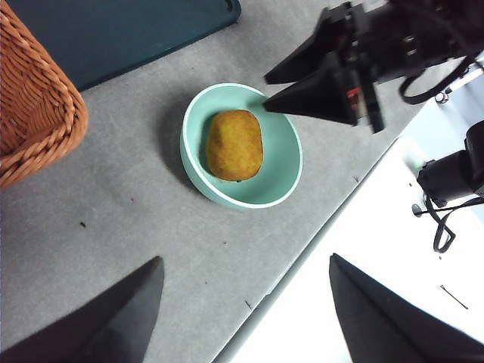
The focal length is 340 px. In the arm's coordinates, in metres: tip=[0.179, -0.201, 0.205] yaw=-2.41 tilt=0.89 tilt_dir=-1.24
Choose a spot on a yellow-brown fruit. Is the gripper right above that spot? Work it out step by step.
Yellow-brown fruit: pixel (235, 144)
Where the gripper would land: (149, 310)
Error right in the picture ≈ 0.053 m
Error up in the picture ≈ 0.141 m
Picture right, in the arm's axes = (cos(yaw), sin(yaw)) = (cos(-2.41), sin(-2.41)) = (-0.744, -0.668)
Picture up, in the arm's axes = (-sin(yaw), cos(yaw)) = (0.668, -0.744)
Move = error right * picture right + error up * picture up = 0.053 * (-0.744, -0.668) + 0.141 * (0.668, -0.744) = (0.055, -0.140) m
Target = tip + move = (0.179, -0.201) + (0.055, -0.140) = (0.234, -0.341) m
Distance to move = sqrt(0.055^2 + (-0.140)^2) = 0.150 m
Lined up (within 0.02 m)? 0.150 >= 0.02, so no
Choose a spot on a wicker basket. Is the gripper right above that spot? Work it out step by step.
Wicker basket: pixel (30, 99)
Where the gripper would land: (149, 310)
Error right in the picture ≈ -0.110 m
Error up in the picture ≈ 0.136 m
Picture right, in the arm's axes = (cos(yaw), sin(yaw)) = (cos(-2.41), sin(-2.41)) = (-0.744, -0.668)
Picture up, in the arm's axes = (-sin(yaw), cos(yaw)) = (0.668, -0.744)
Move = error right * picture right + error up * picture up = -0.110 * (-0.744, -0.668) + 0.136 * (0.668, -0.744) = (0.173, -0.028) m
Target = tip + move = (0.179, -0.201) + (0.173, -0.028) = (0.352, -0.229) m
Distance to move = sqrt(0.173^2 + (-0.028)^2) = 0.175 m
Lined up (within 0.02 m)? 0.175 >= 0.02, so no
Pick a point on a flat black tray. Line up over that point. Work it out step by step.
Flat black tray: pixel (114, 31)
Where the gripper would land: (149, 310)
Error right in the picture ≈ -0.067 m
Error up in the picture ≈ 0.253 m
Picture right, in the arm's axes = (cos(yaw), sin(yaw)) = (cos(-2.41), sin(-2.41)) = (-0.744, -0.668)
Picture up, in the arm's axes = (-sin(yaw), cos(yaw)) = (0.668, -0.744)
Move = error right * picture right + error up * picture up = -0.067 * (-0.744, -0.668) + 0.253 * (0.668, -0.744) = (0.219, -0.143) m
Target = tip + move = (0.179, -0.201) + (0.219, -0.143) = (0.398, -0.344) m
Distance to move = sqrt(0.219^2 + (-0.143)^2) = 0.262 m
Lined up already (within 0.02 m)? 0.262 >= 0.02, so no
